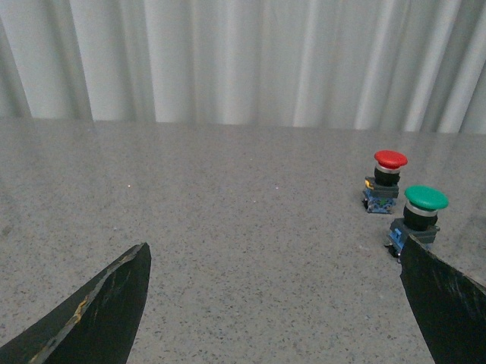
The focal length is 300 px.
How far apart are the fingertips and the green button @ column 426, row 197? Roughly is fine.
10 in from the fingertips.
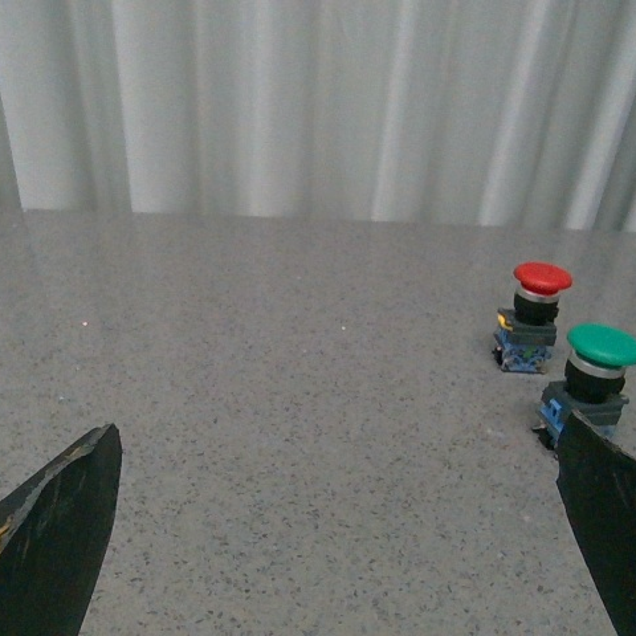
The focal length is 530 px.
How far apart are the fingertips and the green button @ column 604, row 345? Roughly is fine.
10 in from the fingertips.
